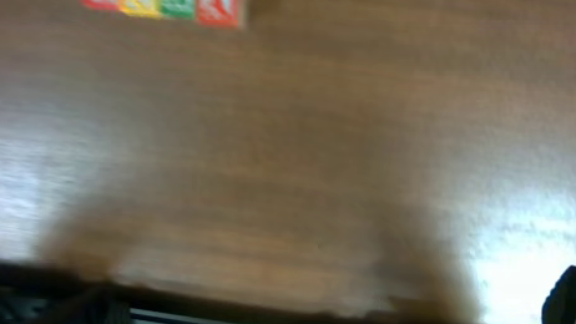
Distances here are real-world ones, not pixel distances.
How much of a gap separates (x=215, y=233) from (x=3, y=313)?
22.0 cm

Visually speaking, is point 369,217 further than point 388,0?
Yes

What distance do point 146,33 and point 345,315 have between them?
329 millimetres

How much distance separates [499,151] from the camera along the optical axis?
0.34m

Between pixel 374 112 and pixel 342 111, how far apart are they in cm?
2.8

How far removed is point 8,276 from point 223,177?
27.9cm

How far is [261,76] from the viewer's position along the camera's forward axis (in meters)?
0.35

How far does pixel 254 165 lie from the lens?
1.242 ft

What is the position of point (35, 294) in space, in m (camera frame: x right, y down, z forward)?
(-0.269, 0.142, 0.447)

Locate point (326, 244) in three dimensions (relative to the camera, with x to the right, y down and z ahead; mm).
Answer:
(37, 80, 391)

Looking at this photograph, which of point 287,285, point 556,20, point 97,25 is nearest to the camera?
point 556,20

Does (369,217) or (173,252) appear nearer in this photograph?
(369,217)

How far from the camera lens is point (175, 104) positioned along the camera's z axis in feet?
1.23

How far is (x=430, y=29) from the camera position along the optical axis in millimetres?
320

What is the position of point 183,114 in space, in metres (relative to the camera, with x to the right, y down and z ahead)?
(-0.094, -0.044, 0.375)

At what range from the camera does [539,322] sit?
0.09m

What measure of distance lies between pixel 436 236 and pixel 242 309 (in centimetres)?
21.3

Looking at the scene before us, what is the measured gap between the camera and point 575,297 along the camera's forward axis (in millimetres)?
76

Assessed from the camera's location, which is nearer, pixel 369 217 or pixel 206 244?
pixel 369 217

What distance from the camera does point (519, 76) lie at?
0.32 meters

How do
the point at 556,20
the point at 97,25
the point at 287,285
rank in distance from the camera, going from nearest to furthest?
the point at 556,20 < the point at 97,25 < the point at 287,285

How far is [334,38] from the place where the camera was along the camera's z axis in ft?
1.09

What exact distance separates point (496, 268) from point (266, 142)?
0.814 feet
